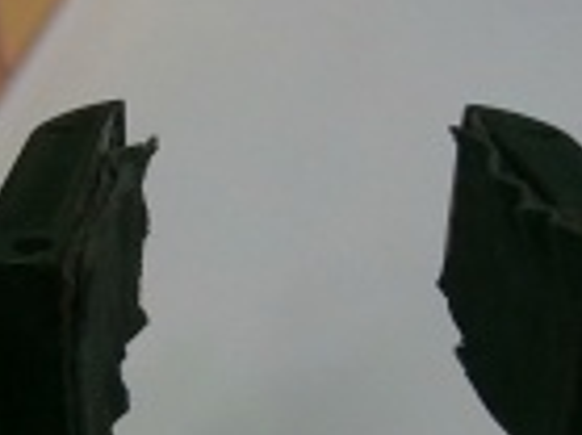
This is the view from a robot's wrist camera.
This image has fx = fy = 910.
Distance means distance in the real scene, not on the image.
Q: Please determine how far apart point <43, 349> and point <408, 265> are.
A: approx 21.8 cm
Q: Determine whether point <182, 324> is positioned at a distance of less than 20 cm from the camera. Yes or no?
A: No
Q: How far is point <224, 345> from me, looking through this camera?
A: 25.9 cm, roughly.
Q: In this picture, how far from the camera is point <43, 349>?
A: Roughly 7.5 cm.
